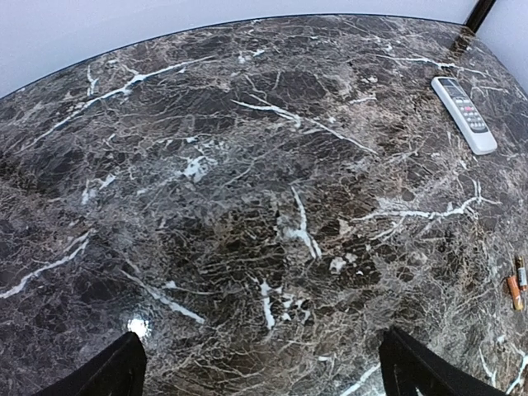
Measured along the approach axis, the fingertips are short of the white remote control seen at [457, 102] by 284 millimetres.
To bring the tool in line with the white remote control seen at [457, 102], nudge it right.
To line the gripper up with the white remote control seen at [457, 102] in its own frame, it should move 280 millimetres right and 83 millimetres up.
